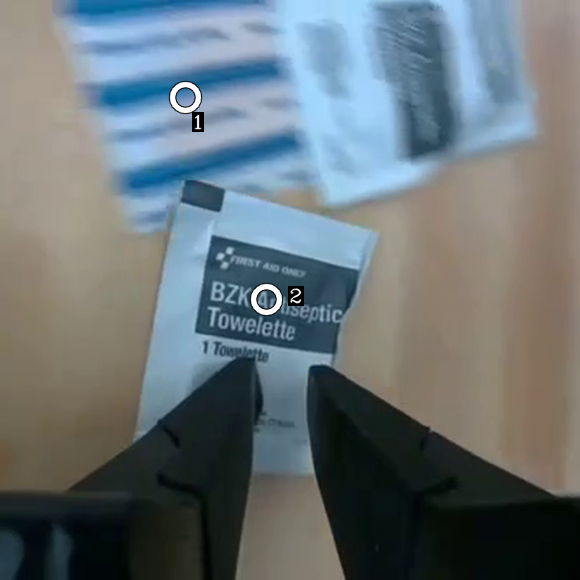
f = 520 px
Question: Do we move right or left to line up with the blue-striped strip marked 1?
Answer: Left.

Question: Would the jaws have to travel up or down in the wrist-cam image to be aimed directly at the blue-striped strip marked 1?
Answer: Up.

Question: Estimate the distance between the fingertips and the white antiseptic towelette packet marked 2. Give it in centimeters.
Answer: 1.9 cm.

